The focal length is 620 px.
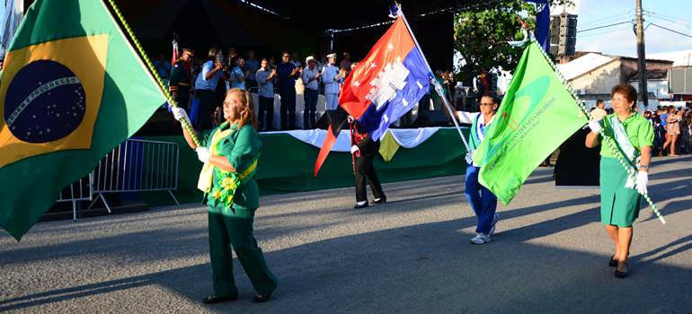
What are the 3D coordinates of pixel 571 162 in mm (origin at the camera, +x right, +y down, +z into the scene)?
(3665, 95, 10109)

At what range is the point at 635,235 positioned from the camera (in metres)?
7.79

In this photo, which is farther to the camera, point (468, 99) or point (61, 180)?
point (468, 99)

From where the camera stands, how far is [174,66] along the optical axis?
12633 mm

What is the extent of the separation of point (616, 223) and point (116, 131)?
4513mm

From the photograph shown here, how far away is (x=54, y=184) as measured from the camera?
4.85 meters

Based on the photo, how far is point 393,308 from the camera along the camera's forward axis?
4.81 m

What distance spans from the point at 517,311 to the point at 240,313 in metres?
2.09

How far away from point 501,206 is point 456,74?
828 inches

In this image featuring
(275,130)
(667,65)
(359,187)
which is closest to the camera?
(359,187)

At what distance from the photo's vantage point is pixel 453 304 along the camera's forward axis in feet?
16.0

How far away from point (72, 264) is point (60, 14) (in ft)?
8.71

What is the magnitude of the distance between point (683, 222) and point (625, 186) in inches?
150

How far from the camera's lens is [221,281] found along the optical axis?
16.1ft

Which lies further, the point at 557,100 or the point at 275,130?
the point at 275,130

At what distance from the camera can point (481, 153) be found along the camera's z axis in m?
6.42

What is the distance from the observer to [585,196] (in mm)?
11406

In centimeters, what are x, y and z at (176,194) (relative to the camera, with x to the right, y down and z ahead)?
(-304, 67, 1113)

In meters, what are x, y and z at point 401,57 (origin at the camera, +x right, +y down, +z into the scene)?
(0.82, -1.48, 9.26)

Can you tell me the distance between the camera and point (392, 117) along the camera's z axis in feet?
30.7

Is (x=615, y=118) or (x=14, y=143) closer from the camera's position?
(x=14, y=143)

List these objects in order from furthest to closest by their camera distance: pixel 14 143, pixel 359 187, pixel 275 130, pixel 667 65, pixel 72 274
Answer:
1. pixel 667 65
2. pixel 275 130
3. pixel 359 187
4. pixel 72 274
5. pixel 14 143

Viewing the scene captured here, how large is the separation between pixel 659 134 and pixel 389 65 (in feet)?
66.7
